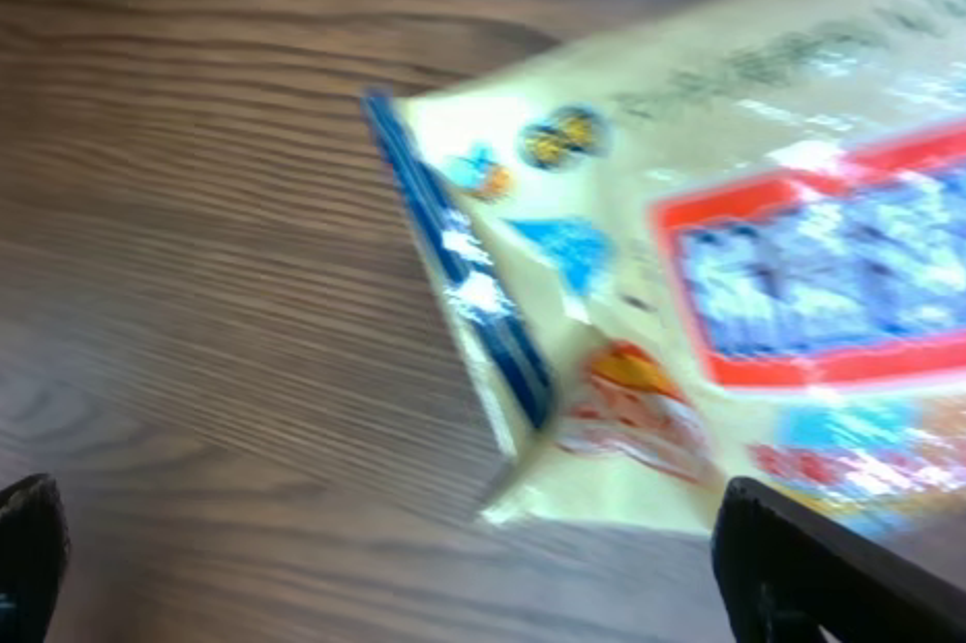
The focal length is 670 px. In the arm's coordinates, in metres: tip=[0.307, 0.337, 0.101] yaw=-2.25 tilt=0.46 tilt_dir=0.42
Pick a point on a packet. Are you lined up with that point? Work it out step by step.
Packet: pixel (731, 199)
Going straight down, the gripper lands at: (545, 312)
Error right in the image: about 0.042 m
Error up in the image: about 0.039 m
Image right, in the arm's axes = (cos(yaw), sin(yaw)) = (cos(-2.25), sin(-2.25)) = (-0.628, -0.778)
Image up, in the arm's axes = (-sin(yaw), cos(yaw)) = (0.778, -0.628)
Move = error right * image right + error up * image up = 0.042 * (-0.628, -0.778) + 0.039 * (0.778, -0.628) = (0.004, -0.057) m
Goal = tip + move = (0.307, 0.337) + (0.004, -0.057) = (0.311, 0.280) m
Length of the move = sqrt(0.004^2 + (-0.057)^2) = 0.057 m
Lined up (within 0.02 m)? 0.057 >= 0.02, so no
